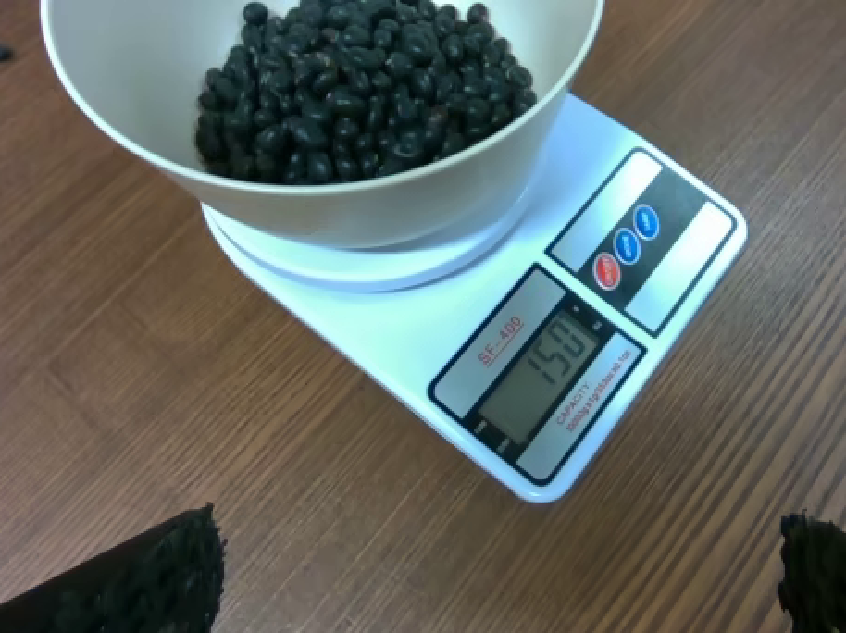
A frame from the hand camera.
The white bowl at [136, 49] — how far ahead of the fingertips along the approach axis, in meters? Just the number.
0.157
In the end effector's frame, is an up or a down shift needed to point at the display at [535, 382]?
down
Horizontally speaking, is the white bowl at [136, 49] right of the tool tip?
No.
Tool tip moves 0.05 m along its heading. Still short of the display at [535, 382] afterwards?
Yes.
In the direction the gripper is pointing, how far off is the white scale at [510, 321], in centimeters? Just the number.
13.8
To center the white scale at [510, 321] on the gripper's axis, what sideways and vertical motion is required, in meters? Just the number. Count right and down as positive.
[-0.001, 0.024]
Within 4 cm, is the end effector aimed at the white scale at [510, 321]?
Yes.
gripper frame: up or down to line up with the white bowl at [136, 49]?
up
